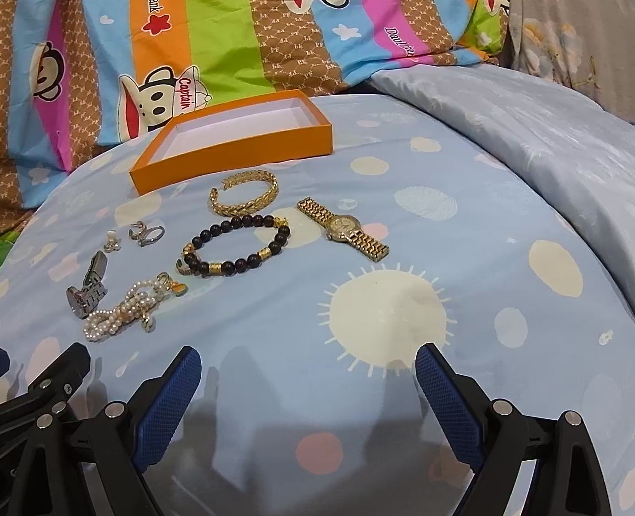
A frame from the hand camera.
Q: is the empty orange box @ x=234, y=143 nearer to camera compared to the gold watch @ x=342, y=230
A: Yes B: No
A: B
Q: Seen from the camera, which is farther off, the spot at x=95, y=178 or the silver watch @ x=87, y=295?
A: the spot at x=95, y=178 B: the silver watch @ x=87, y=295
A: A
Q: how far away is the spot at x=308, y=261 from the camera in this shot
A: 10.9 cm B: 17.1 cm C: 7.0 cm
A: B
